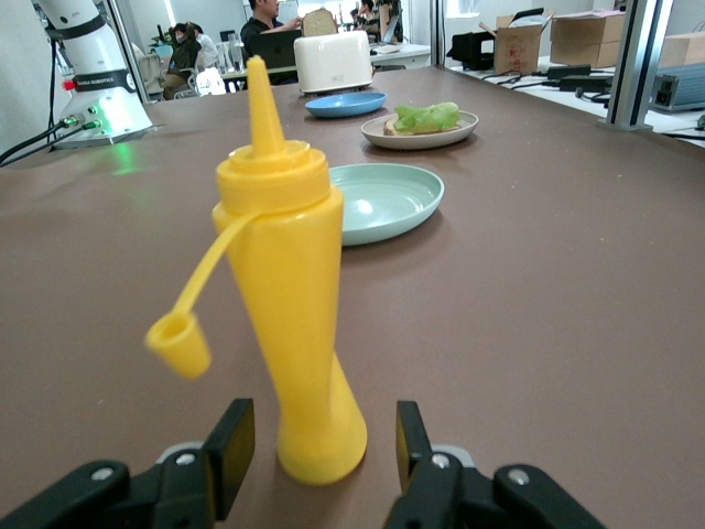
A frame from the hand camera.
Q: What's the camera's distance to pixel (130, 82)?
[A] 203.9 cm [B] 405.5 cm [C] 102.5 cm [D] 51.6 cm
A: C
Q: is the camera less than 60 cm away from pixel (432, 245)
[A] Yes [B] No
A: A
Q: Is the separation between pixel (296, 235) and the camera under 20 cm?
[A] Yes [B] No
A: A
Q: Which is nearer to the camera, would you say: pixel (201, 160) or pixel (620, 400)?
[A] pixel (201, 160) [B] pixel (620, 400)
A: B
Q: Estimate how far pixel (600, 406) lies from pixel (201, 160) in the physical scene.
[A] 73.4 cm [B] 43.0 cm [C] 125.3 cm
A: A
